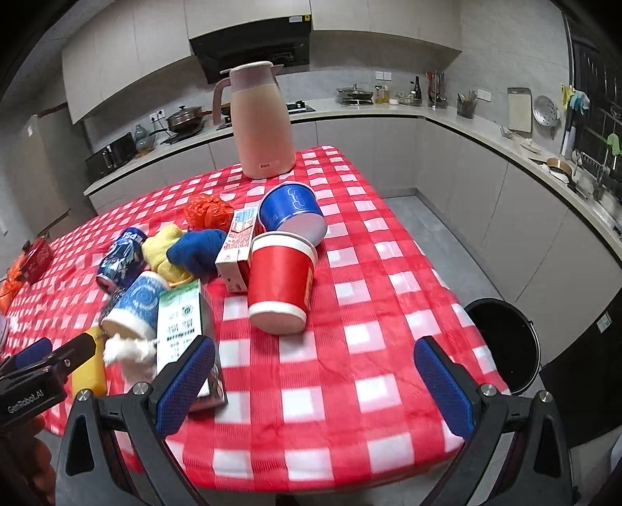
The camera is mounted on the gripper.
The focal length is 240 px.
- For this image, determine the depth of point x=289, y=433.
- 15.7 centimeters.
- distance camera point x=210, y=356
- 10.2 centimeters.
- From the camera, how far is point x=181, y=97?
- 147.5 centimeters.
